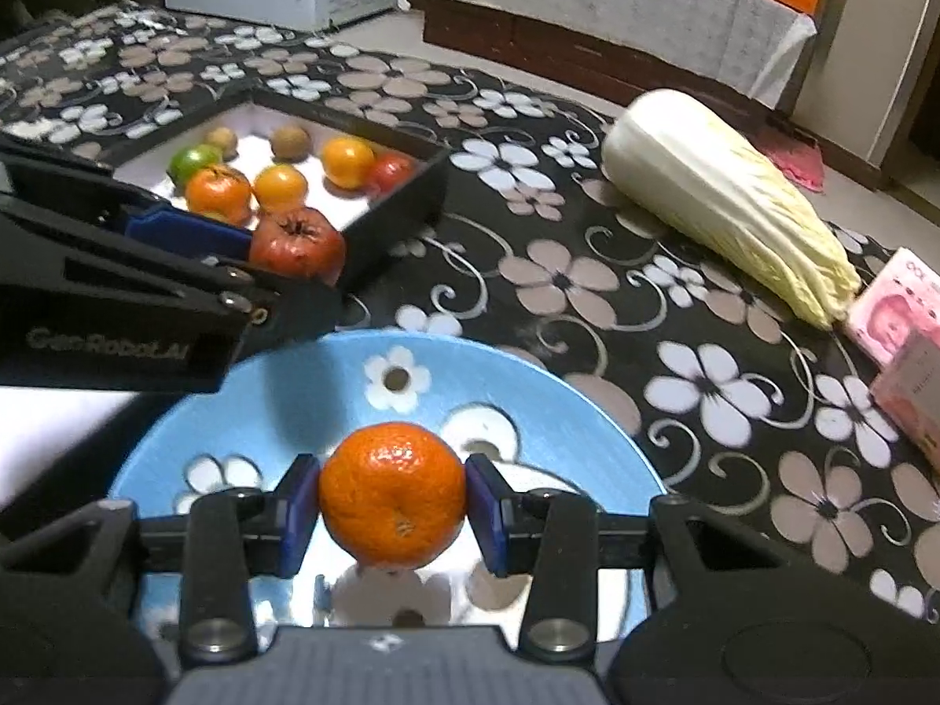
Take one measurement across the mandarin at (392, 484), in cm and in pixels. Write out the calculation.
Physical size ≈ 3.7 cm
Opposite edges: (392, 422), (392, 570)
Size in pixels = 570 − 422 = 148 px
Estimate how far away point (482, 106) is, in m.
0.49
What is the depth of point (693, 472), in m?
0.24
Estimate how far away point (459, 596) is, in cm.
19.4
